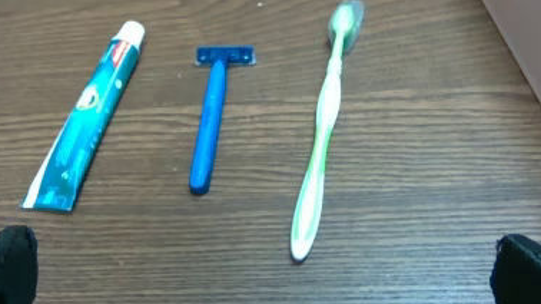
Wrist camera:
> How far should the end effector advance along its axis to be level with the green toothbrush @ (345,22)?
Projected onto the approach axis, the distance from the fingertips to the green toothbrush comes to 24.0 cm.
> Relative to where the hand is now, is the green toothbrush left or right?
To center on the green toothbrush, the arm must translate right.
